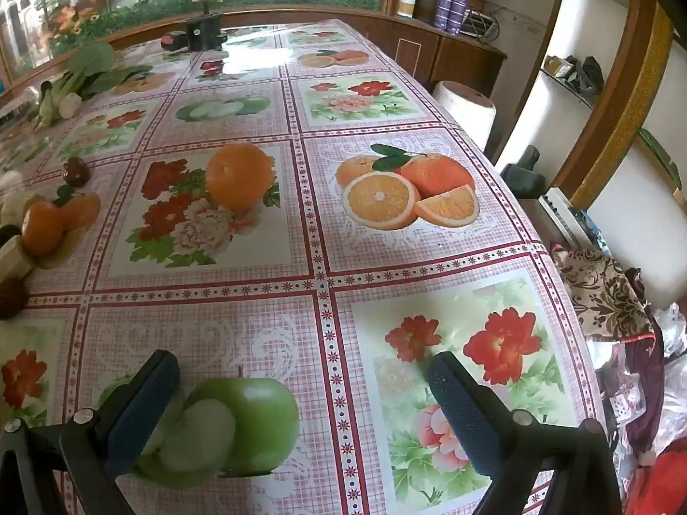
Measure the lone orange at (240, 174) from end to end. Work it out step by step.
True size ≈ 3.6 cm
Opposite edges: (218, 205), (260, 149)
Size in the image = √((260 − 218)² + (205 − 149)²) = 70 px
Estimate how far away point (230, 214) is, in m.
0.157
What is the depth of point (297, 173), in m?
0.173
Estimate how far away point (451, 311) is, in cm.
11.9
